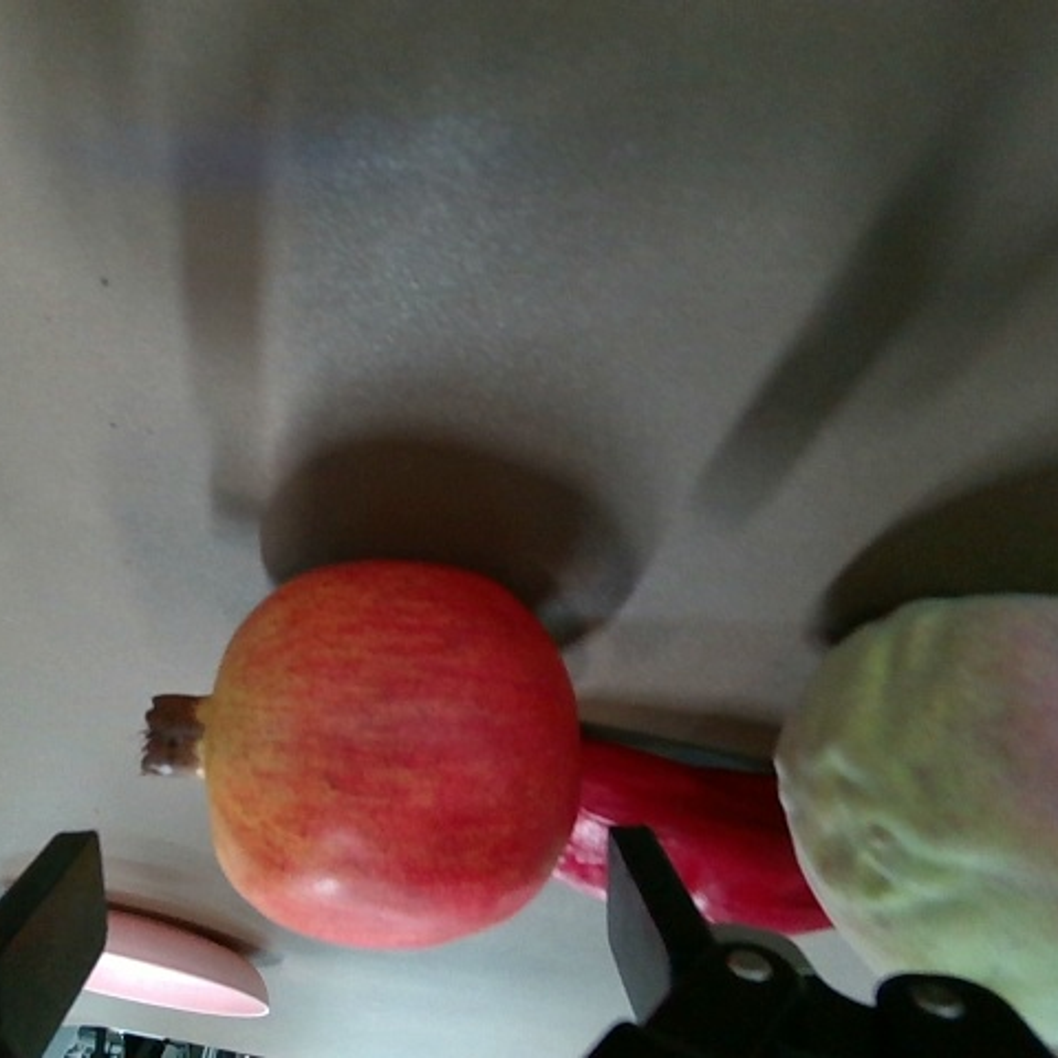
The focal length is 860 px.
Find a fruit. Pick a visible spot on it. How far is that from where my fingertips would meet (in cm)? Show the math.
Where the fingertips would meet: at (357, 843), depth ≈ 16.4 cm
Fruit: at (386, 754), depth ≈ 14.4 cm
Forward = object depth - fingertip depth = 14.4 - 16.4 = -2.0 cm
Right of the fingertips ≈ 0.6 cm
Down from the fingertips ≈ -2.2 cm
Straight-line distance = sqrt(forward^2 + right^2 + down^2) = sqrt((-2.0)^2 + 0.6^2 + (-2.2)^2) = 3.0 cm
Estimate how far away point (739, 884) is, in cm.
20.8
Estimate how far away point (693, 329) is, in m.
0.13
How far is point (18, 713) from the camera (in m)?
0.29
